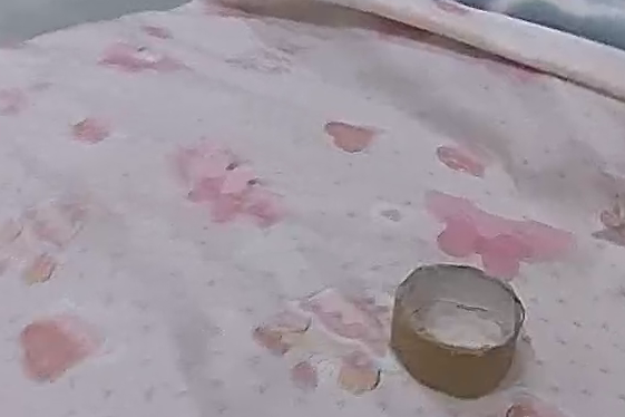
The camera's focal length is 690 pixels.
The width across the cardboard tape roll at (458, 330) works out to 4 centimetres.
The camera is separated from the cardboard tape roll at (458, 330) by 22 centimetres.
